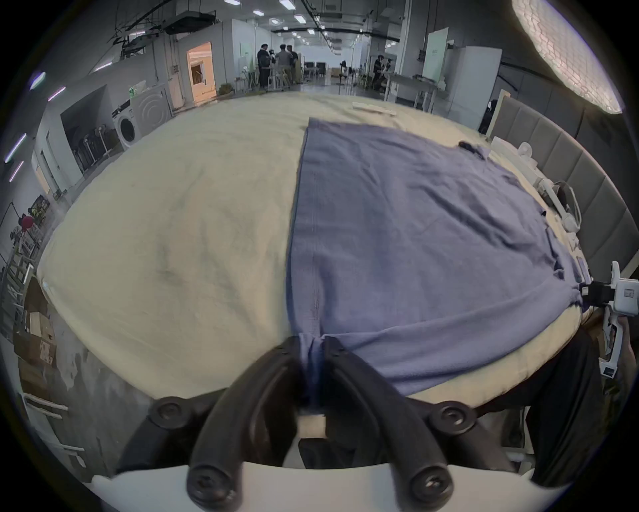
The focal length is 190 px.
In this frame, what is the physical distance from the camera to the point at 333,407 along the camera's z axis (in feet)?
0.232

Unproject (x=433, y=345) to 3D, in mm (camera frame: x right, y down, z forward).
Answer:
(81, 63, 109)

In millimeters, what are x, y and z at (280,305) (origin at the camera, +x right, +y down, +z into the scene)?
(-29, 36, 135)

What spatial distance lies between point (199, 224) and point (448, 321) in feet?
0.820

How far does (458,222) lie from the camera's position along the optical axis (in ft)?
0.637

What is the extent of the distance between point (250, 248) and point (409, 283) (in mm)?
142

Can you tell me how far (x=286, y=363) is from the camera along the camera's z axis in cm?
7.6

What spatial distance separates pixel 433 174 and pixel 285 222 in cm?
25.5

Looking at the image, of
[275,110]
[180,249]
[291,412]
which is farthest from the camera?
[275,110]

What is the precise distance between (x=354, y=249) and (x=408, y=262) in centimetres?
5.1

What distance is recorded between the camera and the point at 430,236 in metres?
0.179

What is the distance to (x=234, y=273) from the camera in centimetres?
14.7

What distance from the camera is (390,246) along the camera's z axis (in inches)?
6.60

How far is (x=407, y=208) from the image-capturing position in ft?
0.660

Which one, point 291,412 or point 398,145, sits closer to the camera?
point 291,412

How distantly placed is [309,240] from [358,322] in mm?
81

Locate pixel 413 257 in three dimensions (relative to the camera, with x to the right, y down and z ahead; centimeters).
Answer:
(8.8, 0.1, 16.3)

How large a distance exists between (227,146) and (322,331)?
360 mm

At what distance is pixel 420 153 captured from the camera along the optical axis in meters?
0.306

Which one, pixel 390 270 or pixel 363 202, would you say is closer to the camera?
pixel 390 270

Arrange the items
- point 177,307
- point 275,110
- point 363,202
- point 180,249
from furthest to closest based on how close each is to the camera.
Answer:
point 275,110 > point 363,202 > point 180,249 > point 177,307

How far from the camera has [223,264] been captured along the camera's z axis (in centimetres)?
15.1

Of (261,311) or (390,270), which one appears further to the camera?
(390,270)
